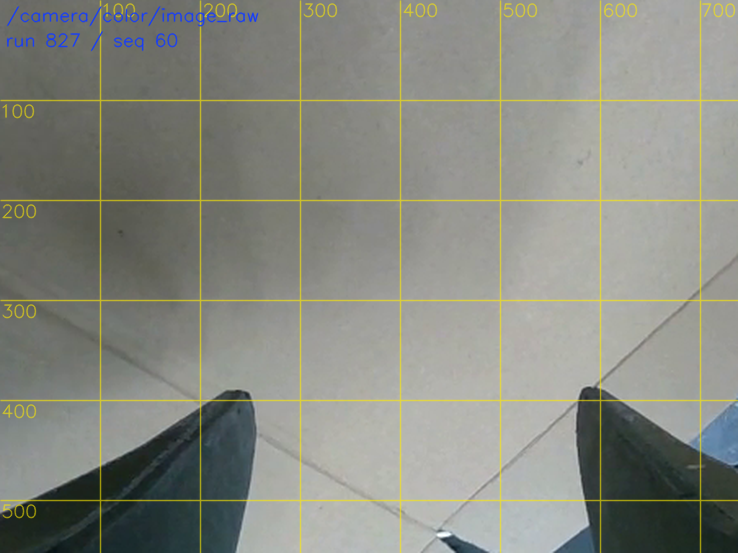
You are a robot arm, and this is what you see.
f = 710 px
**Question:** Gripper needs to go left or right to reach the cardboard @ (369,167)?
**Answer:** left

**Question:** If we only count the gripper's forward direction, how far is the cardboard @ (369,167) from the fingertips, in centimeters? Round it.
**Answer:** 6

